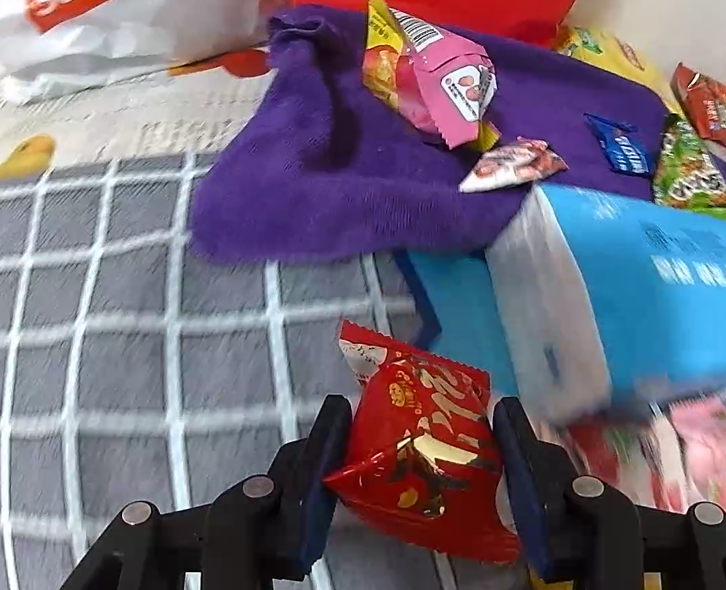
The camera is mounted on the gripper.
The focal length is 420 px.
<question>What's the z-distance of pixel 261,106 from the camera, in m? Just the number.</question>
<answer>0.19</answer>
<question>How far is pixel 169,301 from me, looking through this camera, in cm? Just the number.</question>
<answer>16</answer>
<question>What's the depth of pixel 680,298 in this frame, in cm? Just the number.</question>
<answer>13</answer>
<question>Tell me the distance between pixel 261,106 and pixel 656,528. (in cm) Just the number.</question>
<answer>22</answer>
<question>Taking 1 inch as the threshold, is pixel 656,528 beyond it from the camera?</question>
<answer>yes</answer>
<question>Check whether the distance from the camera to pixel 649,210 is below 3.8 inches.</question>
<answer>no</answer>
